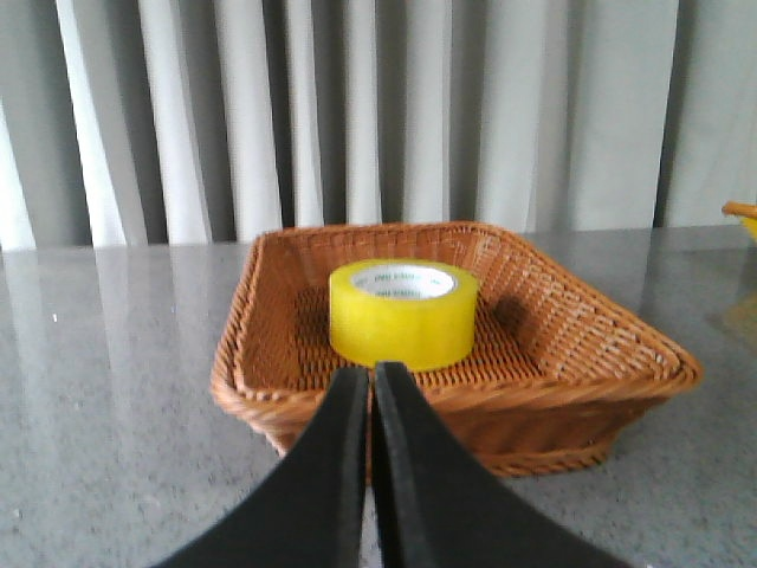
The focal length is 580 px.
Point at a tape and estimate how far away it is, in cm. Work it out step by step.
Position in the image: (406, 310)
Endpoints: (330, 314), (473, 314)
Size in pixels = 473 − 330 = 143 px
Physical size ≈ 10.5 cm
Depth = focal length × physical size ÷ size in pixels = 580 × 10.5 ÷ 143 = 42.6 cm
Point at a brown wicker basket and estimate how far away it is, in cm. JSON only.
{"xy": [563, 367], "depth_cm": 39.3}
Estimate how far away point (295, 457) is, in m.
0.080
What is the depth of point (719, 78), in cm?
77.4
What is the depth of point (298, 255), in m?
0.557
